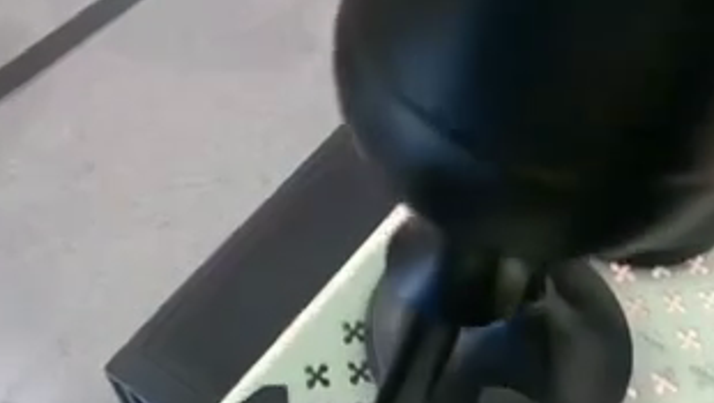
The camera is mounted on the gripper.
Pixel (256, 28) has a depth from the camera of 5.6 feet.
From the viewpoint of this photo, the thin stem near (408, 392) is 0.4 feet away.
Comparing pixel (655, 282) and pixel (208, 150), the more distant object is pixel (208, 150).
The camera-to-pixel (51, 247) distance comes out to 4.3 feet.
